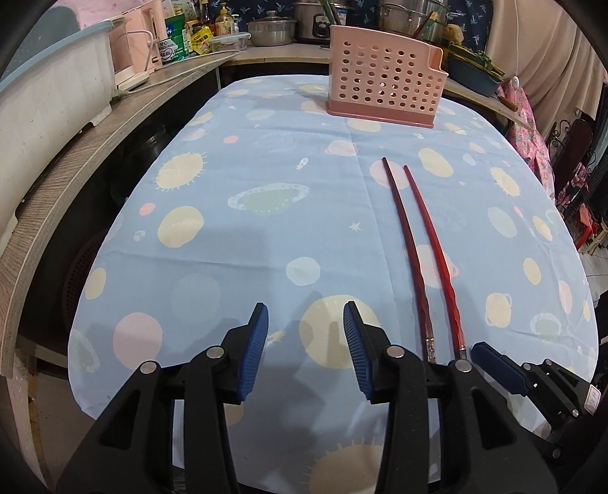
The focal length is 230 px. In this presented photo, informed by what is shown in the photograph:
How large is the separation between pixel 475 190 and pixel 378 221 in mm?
162

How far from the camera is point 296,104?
0.34 metres

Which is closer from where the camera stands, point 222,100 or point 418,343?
point 418,343

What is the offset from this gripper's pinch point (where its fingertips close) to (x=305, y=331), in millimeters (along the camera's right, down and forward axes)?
(1, 21, 16)

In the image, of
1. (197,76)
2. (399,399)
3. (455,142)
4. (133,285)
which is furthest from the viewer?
(197,76)

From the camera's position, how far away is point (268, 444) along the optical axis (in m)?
0.10

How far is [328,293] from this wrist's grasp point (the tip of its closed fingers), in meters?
0.04

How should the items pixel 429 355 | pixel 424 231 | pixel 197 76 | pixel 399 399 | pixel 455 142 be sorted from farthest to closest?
pixel 197 76 → pixel 455 142 → pixel 424 231 → pixel 429 355 → pixel 399 399

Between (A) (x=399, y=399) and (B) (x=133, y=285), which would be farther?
(B) (x=133, y=285)

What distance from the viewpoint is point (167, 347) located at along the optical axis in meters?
0.13

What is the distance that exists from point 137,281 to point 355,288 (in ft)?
0.59

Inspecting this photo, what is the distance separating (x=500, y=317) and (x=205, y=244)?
265 millimetres

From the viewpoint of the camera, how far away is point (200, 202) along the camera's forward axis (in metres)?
0.21

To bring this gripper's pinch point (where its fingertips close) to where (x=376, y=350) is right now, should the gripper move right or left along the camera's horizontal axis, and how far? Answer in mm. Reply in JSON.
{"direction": "right", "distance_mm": 28}

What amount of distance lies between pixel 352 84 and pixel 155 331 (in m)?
0.37

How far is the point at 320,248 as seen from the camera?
18.2 cm

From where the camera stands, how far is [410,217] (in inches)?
7.95

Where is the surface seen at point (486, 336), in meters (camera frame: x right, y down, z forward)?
(0.148, 0.073, 0.137)

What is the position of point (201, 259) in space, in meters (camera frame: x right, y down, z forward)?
(-0.082, 0.010, 0.174)

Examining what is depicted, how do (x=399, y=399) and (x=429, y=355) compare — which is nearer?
(x=399, y=399)

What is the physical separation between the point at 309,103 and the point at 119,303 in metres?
0.39

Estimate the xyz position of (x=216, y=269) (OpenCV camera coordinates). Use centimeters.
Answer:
(-6.8, 1.8, 17.0)

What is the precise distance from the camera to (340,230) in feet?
0.63

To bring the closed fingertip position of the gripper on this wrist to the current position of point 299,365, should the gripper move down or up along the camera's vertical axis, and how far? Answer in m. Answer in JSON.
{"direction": "down", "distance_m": 0.040}

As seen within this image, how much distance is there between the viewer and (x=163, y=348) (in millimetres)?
133

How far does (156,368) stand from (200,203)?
0.578 feet

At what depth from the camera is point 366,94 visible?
0.28 metres
